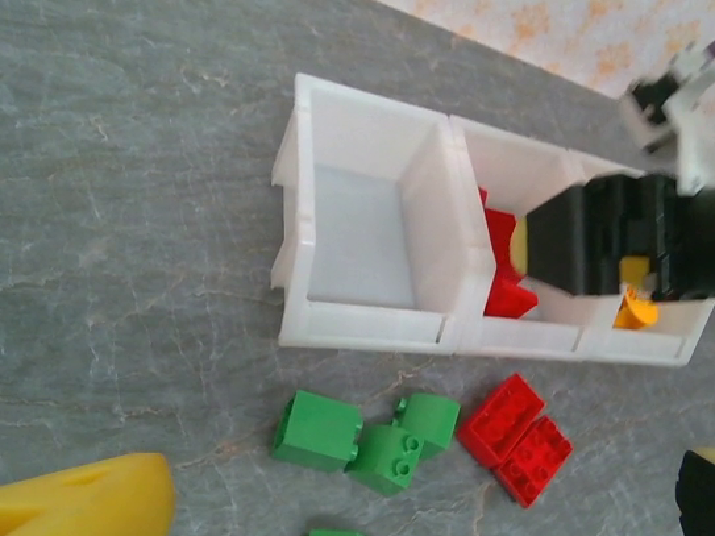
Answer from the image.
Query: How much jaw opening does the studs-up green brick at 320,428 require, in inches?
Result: 1.7 in
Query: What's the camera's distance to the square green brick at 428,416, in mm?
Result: 325 mm
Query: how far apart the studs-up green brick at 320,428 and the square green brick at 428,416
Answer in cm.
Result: 7.2 cm
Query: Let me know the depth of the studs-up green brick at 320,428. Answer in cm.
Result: 28.7 cm
